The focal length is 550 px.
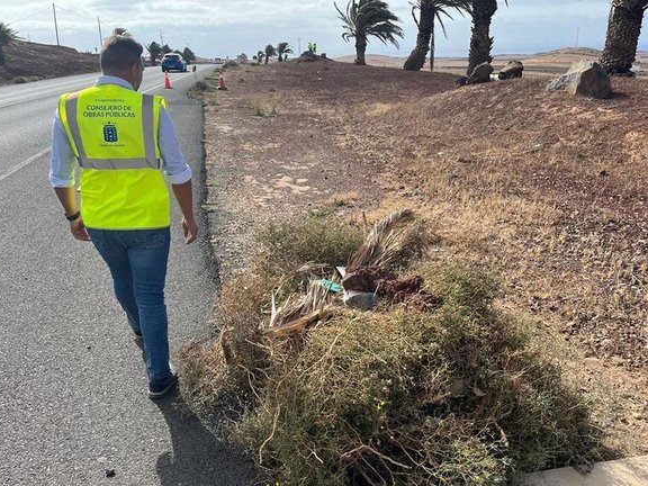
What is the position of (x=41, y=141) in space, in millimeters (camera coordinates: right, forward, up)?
(-5808, 11371, 2090)

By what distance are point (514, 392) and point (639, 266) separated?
274 centimetres

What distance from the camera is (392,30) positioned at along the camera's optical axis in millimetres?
35609

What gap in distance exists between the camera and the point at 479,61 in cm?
1857

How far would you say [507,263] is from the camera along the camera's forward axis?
501 cm

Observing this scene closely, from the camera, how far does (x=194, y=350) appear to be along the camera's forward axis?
3355mm

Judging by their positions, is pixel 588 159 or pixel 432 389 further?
pixel 588 159

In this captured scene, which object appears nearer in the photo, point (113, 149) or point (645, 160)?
point (113, 149)

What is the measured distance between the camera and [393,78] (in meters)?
23.6

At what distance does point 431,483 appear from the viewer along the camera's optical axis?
7.61 feet

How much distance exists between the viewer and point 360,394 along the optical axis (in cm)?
240

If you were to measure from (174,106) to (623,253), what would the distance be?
52.3 feet

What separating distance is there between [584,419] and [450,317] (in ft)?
2.85

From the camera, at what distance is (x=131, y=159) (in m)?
2.83

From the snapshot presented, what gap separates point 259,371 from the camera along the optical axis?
3114mm

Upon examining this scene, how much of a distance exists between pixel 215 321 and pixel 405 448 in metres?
1.82

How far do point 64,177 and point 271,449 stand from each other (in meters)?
1.83

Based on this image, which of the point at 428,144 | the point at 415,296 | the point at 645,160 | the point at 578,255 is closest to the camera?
the point at 415,296

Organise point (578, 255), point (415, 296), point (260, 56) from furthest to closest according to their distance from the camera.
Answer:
point (260, 56)
point (578, 255)
point (415, 296)

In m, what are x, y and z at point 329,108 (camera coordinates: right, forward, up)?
(0.16, 17.75, 4.33)

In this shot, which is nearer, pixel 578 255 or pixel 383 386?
pixel 383 386

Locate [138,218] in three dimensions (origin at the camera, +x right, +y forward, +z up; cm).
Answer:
(-98, 292, 13)

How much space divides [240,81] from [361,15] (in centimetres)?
1059
